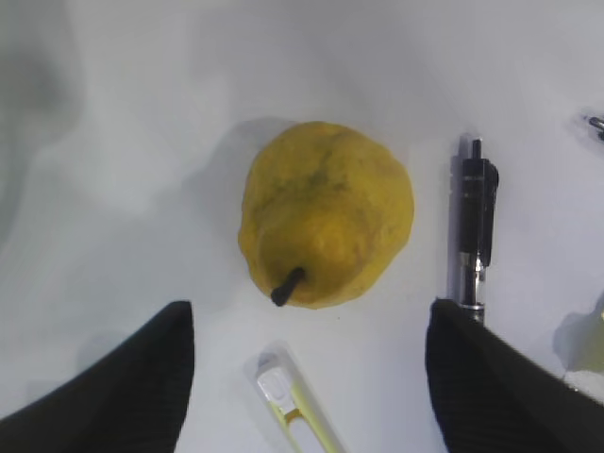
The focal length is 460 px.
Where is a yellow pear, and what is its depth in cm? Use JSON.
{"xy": [327, 219], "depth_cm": 13.7}
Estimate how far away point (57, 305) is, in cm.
21.4
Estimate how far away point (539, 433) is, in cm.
6.7
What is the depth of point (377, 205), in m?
0.156
